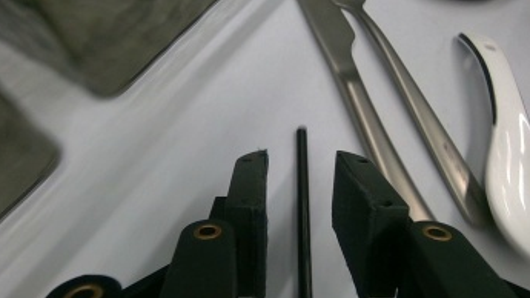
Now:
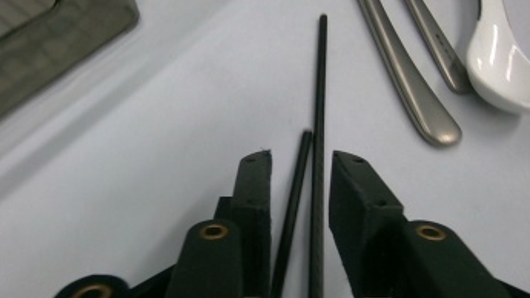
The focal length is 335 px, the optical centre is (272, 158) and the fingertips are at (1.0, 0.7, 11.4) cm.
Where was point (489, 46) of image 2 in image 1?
[515, 170]
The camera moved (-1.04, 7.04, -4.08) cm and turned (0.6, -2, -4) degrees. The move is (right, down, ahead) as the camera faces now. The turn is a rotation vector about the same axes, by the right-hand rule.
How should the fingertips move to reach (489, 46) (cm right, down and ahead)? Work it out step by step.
In image 1: (515, 170)
Lens distortion: small
Without the rotation = (515, 170) rotated by (-0.6, 2, 4) degrees = (532, 192)
Disparity in y = 192 - 46 = 146 px
Pixels from centre = 192 - 158 = 34 px
Depth = (focal length * move down - pixels from centre * move ahead) / disparity = (335 * 7.04 - 34 * (-4.08)) / 146 = (2358.4 - (-138.72)) / 146 = 2497.12 / 146 = 17.1 cm
Right of the camera = (x - centre x) * depth / focal length = (489 - 272) * 17.1 / 335 = 11.1 cm
Down from the camera = (y - centre y) * depth / focal length = (46 - 158) * 17.1 / 335 = -5.7 cm
From the fingertips = (right, down, depth) - fingertips = (11.1, -5.7, 17.1) - (1.0, 0.7, 11.4) = (10.1, -6.4, 5.7) cm
Between the fingers? no
